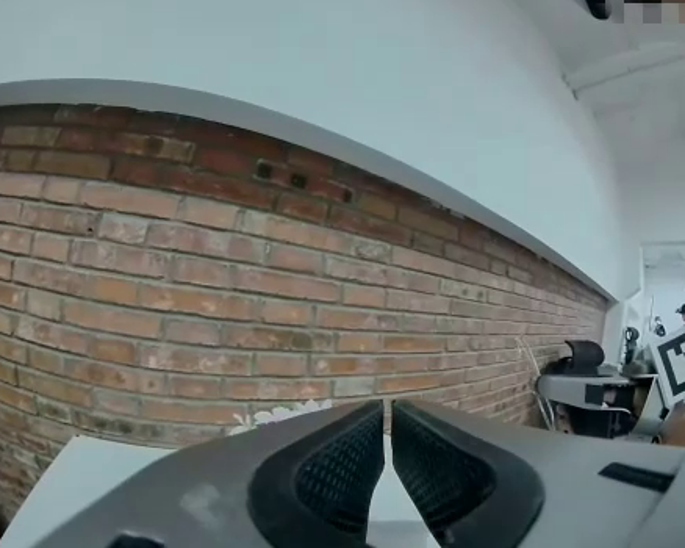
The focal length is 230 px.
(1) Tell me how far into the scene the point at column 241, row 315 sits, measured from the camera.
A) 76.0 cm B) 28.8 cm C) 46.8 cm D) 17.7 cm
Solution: C
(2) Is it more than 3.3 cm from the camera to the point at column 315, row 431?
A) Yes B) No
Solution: A
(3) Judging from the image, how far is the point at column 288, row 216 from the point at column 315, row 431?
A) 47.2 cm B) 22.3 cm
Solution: A
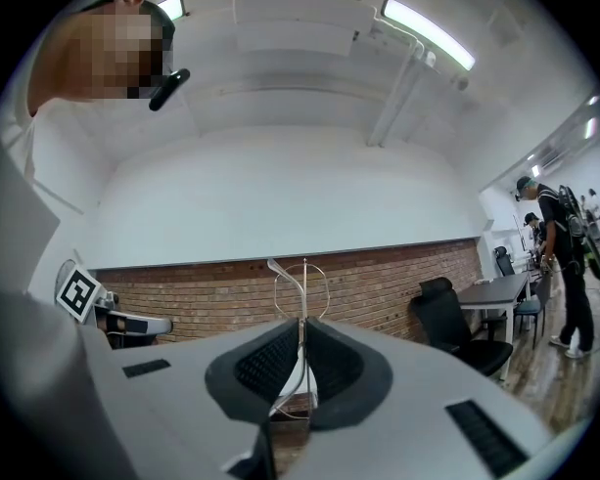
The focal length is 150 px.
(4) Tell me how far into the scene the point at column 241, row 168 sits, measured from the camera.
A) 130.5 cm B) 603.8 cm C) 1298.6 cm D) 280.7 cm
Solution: A
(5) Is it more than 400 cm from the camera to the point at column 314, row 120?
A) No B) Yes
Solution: A
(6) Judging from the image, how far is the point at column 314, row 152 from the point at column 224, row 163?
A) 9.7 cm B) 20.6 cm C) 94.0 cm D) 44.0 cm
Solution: C
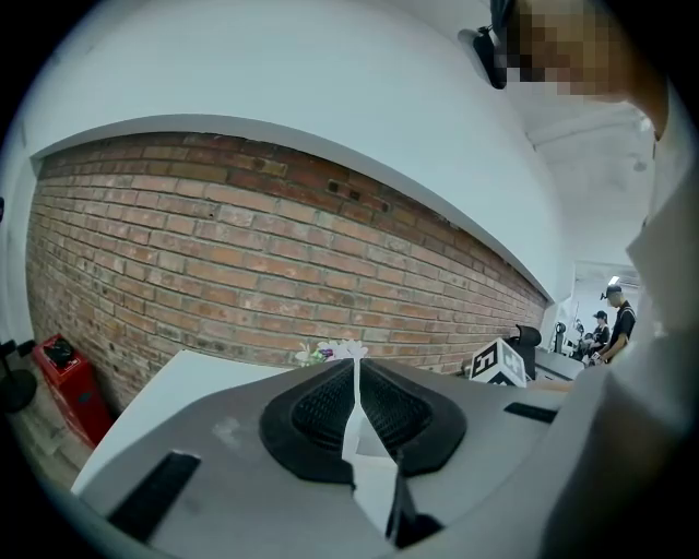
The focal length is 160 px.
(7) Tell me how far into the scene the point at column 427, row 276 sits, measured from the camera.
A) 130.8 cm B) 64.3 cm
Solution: B
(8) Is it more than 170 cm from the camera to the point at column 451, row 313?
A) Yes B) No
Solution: B
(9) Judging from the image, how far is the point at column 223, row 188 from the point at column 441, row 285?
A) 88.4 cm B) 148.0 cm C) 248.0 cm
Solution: A
